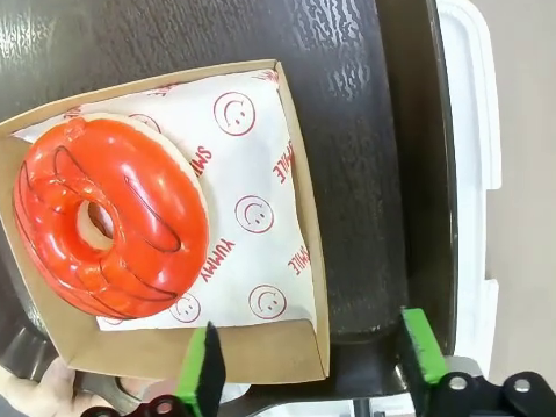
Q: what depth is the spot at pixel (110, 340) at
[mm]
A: ~219 millimetres
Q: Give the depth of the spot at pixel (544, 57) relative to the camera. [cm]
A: ~32.2 centimetres
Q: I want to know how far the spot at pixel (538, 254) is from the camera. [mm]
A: ~392 millimetres
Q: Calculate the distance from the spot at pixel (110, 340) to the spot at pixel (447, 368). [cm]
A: ~18.4 centimetres
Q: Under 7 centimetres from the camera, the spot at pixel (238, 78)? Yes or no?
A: no
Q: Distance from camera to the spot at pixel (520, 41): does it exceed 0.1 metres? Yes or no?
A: yes
